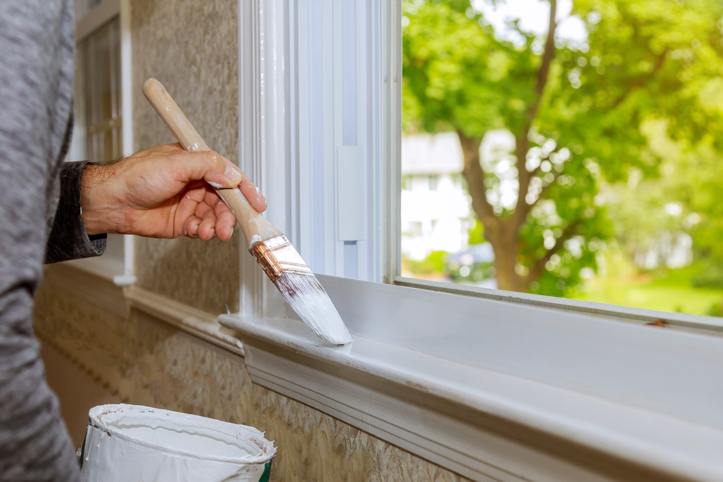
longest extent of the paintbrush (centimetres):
27.0
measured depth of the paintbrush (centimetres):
53.6
